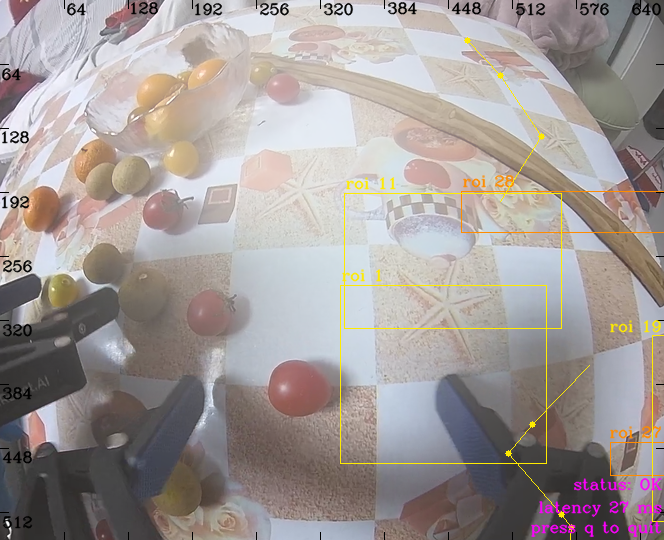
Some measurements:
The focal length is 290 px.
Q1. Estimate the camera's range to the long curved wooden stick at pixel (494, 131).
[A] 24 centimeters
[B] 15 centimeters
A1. [B]

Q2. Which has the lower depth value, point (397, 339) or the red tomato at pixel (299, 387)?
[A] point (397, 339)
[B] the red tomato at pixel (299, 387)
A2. [B]

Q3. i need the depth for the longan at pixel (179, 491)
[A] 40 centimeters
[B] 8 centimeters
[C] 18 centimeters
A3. [B]

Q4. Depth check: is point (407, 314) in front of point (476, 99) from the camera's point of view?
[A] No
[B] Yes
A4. [B]

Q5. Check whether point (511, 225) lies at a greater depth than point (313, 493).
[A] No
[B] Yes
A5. [B]

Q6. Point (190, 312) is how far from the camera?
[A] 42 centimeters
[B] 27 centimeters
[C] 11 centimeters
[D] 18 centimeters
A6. [C]

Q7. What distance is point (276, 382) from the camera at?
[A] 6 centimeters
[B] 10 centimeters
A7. [B]

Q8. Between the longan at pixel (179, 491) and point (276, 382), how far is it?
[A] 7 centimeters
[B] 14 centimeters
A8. [A]

